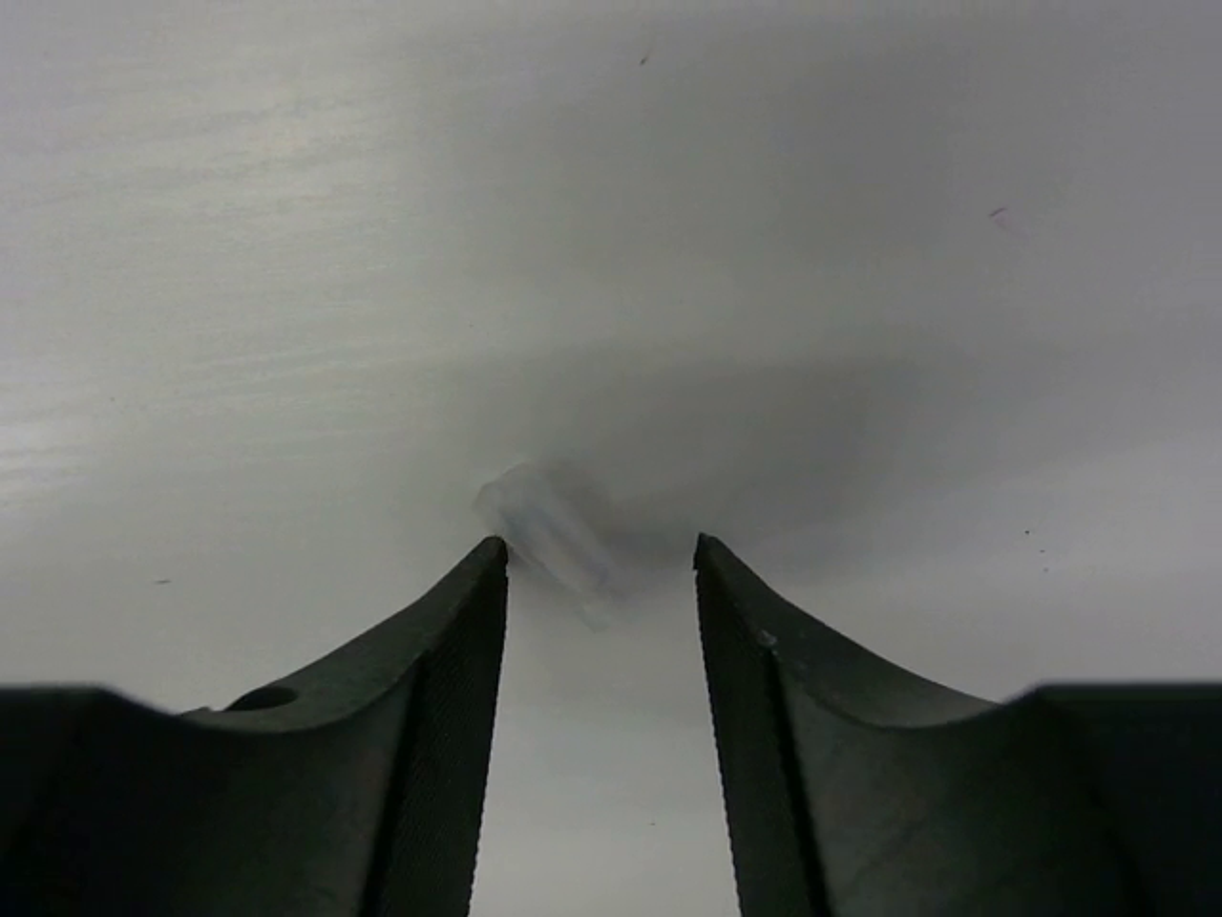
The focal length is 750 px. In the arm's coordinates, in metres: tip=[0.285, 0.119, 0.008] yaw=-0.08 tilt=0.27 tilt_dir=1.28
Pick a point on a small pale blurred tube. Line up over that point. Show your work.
Small pale blurred tube: pixel (558, 539)
Spot straight below the gripper: (596, 549)
Offset right in the picture ≈ -0.008 m
Offset up in the picture ≈ 0.002 m
Picture right, in the arm's axes = (cos(yaw), sin(yaw)) = (cos(-0.08), sin(-0.08)) = (0.997, -0.080)
Picture up, in the arm's axes = (-sin(yaw), cos(yaw)) = (0.080, 0.997)
Move = offset right × picture right + offset up × picture up = -0.008 × (0.997, -0.080) + 0.002 × (0.080, 0.997) = (-0.008, 0.003) m
New position = tip + move = (0.285, 0.119) + (-0.008, 0.003) = (0.277, 0.122) m
Distance to move = √((-0.008)² + 0.003²) = 0.009 m
Lined up before the move (within 0.02 m)? 0.009 < 0.02, so yes
